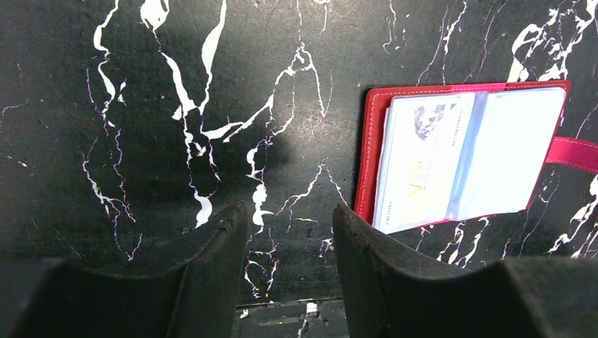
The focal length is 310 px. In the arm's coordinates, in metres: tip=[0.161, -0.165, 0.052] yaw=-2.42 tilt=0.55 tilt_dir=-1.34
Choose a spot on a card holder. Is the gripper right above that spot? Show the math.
Card holder: pixel (465, 155)
Spot straight below the gripper: (271, 177)
Offset right in the picture ≈ 0.132 m
Offset up in the picture ≈ 0.005 m
Picture right, in the arm's axes = (cos(yaw), sin(yaw)) = (cos(-2.42), sin(-2.42)) = (-0.751, -0.661)
Picture up, in the arm's axes = (-sin(yaw), cos(yaw)) = (0.661, -0.751)
Move = offset right × picture right + offset up × picture up = 0.132 × (-0.751, -0.661) + 0.005 × (0.661, -0.751) = (-0.096, -0.091) m
New position = tip + move = (0.161, -0.165) + (-0.096, -0.091) = (0.065, -0.256) m
Distance to move = √((-0.096)² + (-0.091)²) = 0.132 m
Lined up (within 0.02 m)? 0.132 ≥ 0.02, so no
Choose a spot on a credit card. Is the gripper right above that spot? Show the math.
Credit card: pixel (419, 162)
Spot straight below the gripper: (271, 177)
Offset right in the picture ≈ 0.095 m
Offset up in the picture ≈ 0.005 m
Picture right, in the arm's axes = (cos(yaw), sin(yaw)) = (cos(-2.42), sin(-2.42)) = (-0.751, -0.661)
Picture up, in the arm's axes = (-sin(yaw), cos(yaw)) = (0.661, -0.751)
Move = offset right × picture right + offset up × picture up = 0.095 × (-0.751, -0.661) + 0.005 × (0.661, -0.751) = (-0.068, -0.067) m
New position = tip + move = (0.161, -0.165) + (-0.068, -0.067) = (0.093, -0.232) m
Distance to move = √((-0.068)² + (-0.067)²) = 0.095 m
Lined up (within 0.02 m)? 0.095 ≥ 0.02, so no
